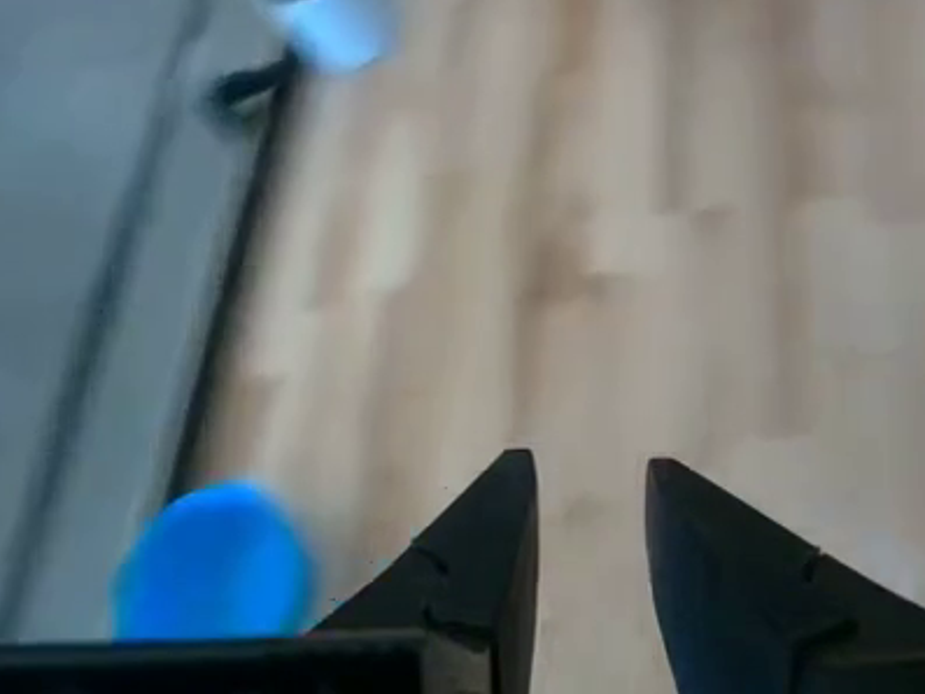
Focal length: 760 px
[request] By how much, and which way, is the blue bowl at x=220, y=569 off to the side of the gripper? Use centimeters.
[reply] The off-center distance of the blue bowl at x=220, y=569 from the gripper centerline is 21.2 cm to the left.
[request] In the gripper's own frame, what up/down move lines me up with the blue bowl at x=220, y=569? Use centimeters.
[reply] In the gripper frame, the vertical correction needed to align with the blue bowl at x=220, y=569 is 24.1 cm down.
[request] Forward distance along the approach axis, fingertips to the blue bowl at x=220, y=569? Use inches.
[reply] The gripper's remaining advance to be level with the blue bowl at x=220, y=569 is 12.4 in.
